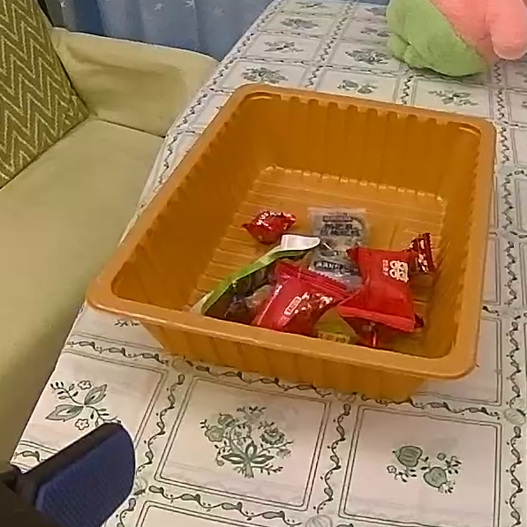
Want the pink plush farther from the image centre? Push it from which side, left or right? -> left
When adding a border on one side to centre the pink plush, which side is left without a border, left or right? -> left
